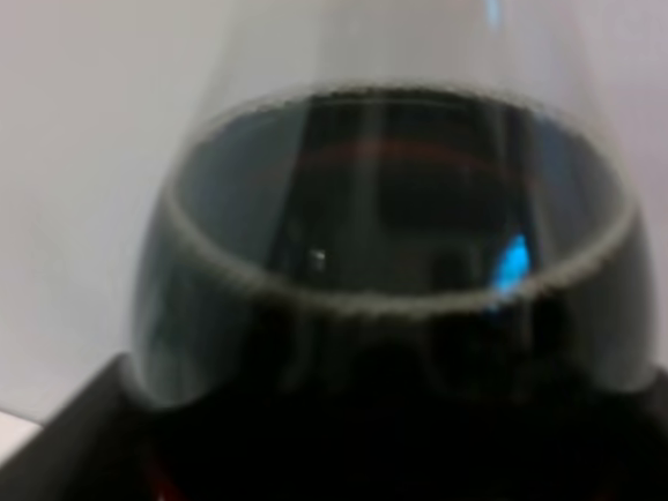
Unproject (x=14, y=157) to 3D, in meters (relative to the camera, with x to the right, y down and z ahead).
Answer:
(-0.091, -0.027, 0.198)

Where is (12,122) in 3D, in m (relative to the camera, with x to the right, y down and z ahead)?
(-0.088, -0.035, 0.190)

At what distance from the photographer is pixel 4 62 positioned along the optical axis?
0.18m

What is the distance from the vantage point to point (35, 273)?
228mm

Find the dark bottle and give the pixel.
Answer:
(391,312)

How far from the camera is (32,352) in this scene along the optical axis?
0.841 ft

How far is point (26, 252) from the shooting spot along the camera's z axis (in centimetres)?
22.2

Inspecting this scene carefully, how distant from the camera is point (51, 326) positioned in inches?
9.55

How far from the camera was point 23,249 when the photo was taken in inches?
8.75

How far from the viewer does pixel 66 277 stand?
0.734 ft

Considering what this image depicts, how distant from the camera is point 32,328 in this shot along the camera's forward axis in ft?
0.81
